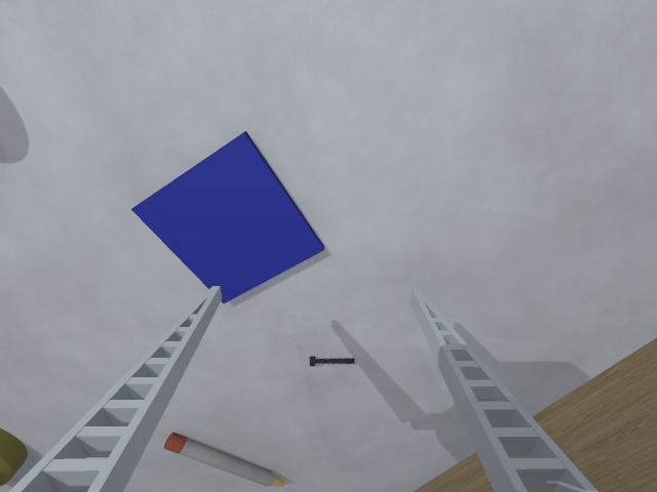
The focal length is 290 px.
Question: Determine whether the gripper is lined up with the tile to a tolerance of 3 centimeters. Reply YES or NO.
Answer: NO

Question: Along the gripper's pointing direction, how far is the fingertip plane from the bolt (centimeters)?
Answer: 6.6

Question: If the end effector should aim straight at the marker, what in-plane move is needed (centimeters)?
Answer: left by 10.0 / down by 24.4

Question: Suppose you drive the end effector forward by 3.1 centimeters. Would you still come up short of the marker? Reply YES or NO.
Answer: YES

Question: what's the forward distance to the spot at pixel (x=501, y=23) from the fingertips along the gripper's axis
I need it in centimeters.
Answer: 6.1

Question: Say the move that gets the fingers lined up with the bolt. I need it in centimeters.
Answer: right by 1.0 / down by 11.1

